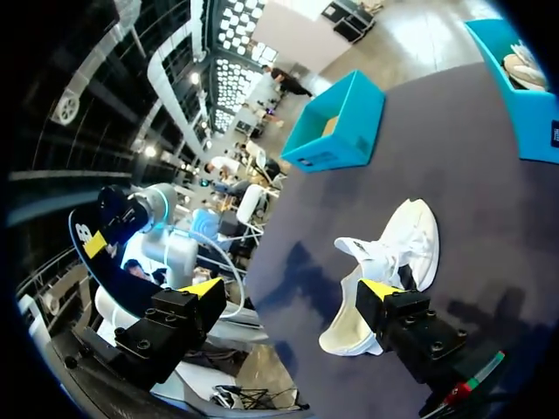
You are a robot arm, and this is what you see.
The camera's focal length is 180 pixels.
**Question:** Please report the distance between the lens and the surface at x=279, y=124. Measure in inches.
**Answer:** The surface at x=279, y=124 sits about 216.4 in away.

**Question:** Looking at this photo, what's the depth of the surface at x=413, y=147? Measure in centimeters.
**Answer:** Somewhere near 34.1 cm.

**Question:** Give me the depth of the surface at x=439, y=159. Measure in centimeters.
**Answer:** The surface at x=439, y=159 sits about 27.1 cm away.

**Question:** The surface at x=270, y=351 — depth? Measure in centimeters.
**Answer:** It's 170.5 cm away.

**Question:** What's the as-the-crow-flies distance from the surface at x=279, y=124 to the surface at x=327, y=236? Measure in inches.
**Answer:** That's roughly 230.1 in.

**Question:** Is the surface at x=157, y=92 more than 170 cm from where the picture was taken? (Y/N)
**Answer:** Y

